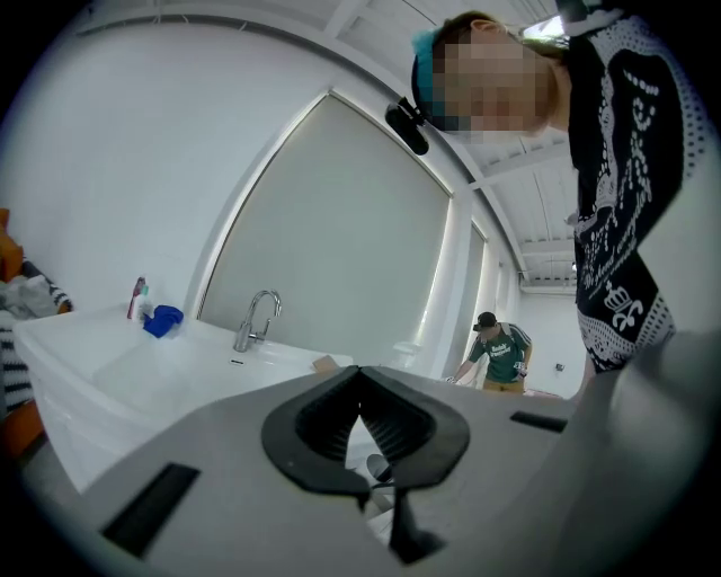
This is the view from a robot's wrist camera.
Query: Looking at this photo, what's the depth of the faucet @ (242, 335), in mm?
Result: 533 mm.
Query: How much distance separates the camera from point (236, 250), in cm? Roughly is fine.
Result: 72 cm.
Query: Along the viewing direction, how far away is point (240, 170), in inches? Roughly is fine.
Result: 22 in.
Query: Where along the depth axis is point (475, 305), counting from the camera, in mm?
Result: 2044 mm.
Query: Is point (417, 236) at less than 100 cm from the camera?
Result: No.
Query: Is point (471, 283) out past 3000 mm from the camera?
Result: No.
